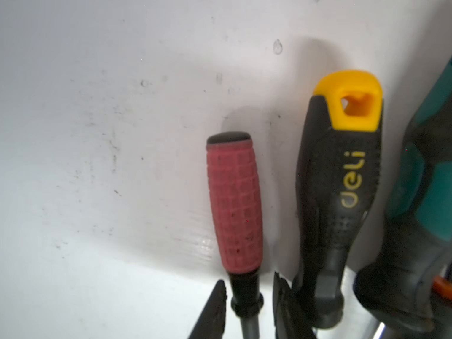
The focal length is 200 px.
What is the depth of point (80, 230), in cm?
10.8
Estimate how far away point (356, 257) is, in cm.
9.9
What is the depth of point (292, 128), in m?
0.09
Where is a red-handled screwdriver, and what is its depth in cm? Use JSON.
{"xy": [231, 163], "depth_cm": 7.4}
